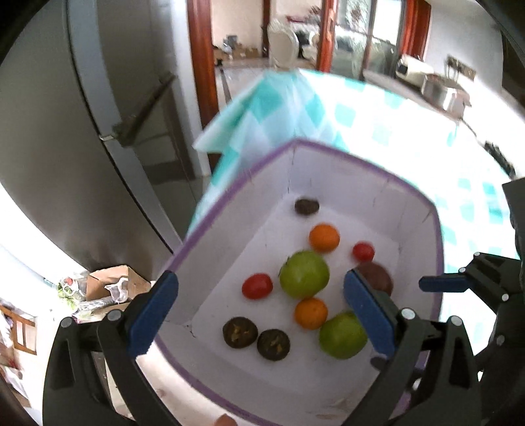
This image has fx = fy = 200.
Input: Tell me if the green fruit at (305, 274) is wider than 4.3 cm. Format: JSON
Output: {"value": true}
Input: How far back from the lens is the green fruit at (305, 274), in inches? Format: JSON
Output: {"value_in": 9}
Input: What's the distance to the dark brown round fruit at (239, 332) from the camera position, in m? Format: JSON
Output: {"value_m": 0.21}
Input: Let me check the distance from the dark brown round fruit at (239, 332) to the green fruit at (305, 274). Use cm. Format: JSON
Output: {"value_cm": 10}
